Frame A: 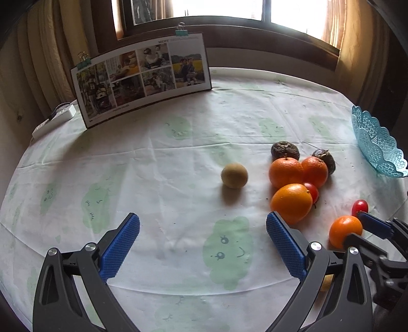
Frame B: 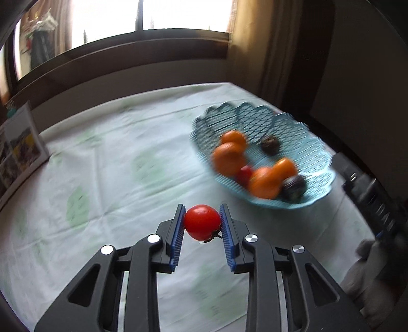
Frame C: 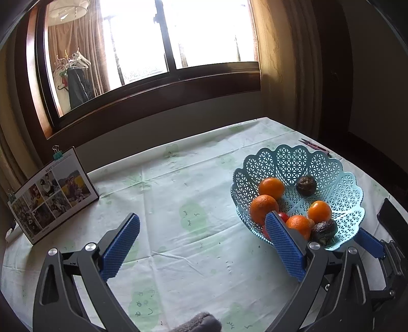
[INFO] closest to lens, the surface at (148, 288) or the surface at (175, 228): surface at (148, 288)
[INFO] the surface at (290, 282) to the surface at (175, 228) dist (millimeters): 188
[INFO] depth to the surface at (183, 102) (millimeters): 675
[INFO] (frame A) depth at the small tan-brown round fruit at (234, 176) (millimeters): 155
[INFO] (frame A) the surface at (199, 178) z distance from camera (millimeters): 177
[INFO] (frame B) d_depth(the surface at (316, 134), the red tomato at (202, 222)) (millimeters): 1551
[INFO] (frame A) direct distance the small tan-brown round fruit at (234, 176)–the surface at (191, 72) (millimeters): 260
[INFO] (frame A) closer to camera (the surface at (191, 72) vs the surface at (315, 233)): surface at (315, 233)
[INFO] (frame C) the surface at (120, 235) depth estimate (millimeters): 79
